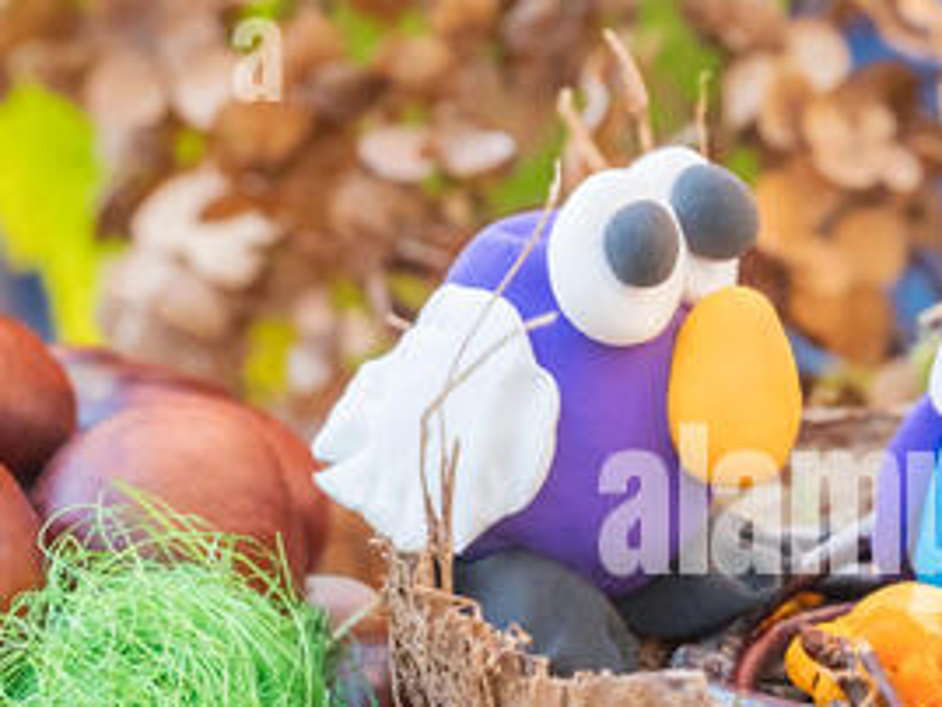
camera-to-purple clay piece seen at x=590, y=432 distance	0.287 m.
dist the spot at pixel x=124, y=628 to the purple clay piece seen at x=590, y=432	0.056 m.
distance from camera to the small brown stick seen at x=442, y=418	0.280 m.
depth reading for the spot at pixel x=635, y=705	0.254 m.
the spot at pixel x=506, y=460 depth value	0.282 m.
distance camera to the spot at pixel x=124, y=628	0.282 m.
the spot at pixel x=926, y=439 depth value	0.313 m.
